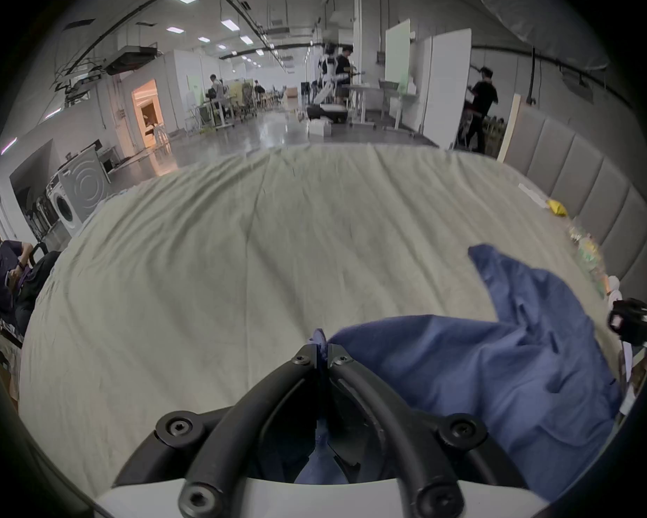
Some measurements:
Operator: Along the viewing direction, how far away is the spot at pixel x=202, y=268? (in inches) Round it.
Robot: 9 in
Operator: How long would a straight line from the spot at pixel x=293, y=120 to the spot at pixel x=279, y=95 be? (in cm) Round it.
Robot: 244 cm
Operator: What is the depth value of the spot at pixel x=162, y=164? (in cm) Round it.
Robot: 259 cm
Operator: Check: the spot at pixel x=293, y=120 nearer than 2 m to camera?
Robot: nope
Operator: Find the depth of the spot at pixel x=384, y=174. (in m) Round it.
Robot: 0.41 m
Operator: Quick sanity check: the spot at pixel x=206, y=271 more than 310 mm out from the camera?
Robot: nope
